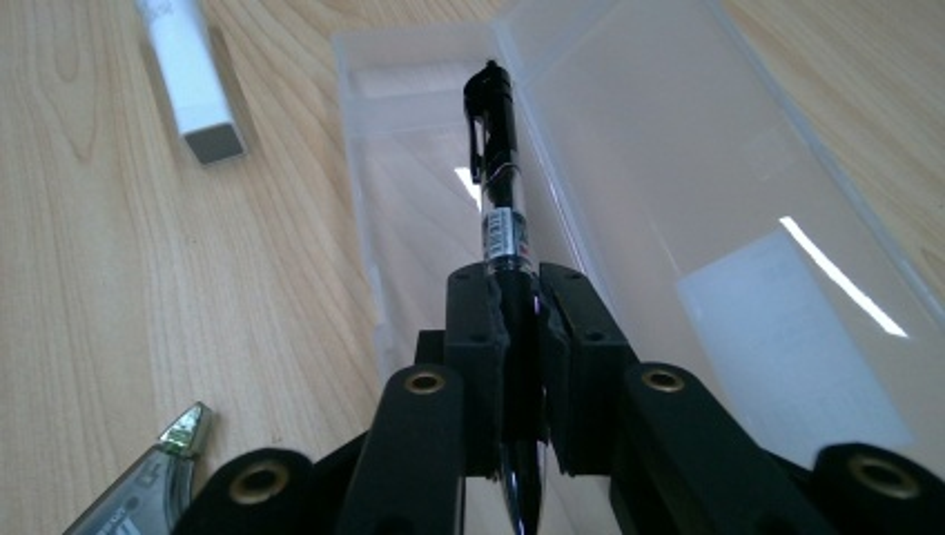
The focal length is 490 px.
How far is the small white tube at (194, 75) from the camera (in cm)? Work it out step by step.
Real span ~ 1.9 cm
Edge pixels: (165, 85), (214, 69)
Span in pixels = sqrt((214 - 165)**2 + (85 - 69)**2) = 52 px
Depth = focal length * real span / span in pixels = 490 * 1.9 / 52 = 17.9 cm
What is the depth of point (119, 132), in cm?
19.8
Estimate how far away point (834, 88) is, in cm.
24.7
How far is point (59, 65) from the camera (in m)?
0.212
